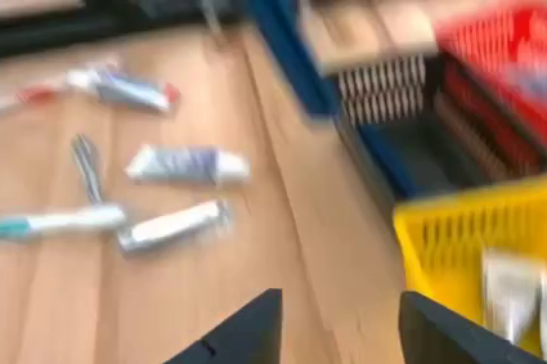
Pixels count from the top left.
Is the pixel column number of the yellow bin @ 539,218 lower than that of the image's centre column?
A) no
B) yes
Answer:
A
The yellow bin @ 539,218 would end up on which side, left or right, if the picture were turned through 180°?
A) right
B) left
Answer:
B
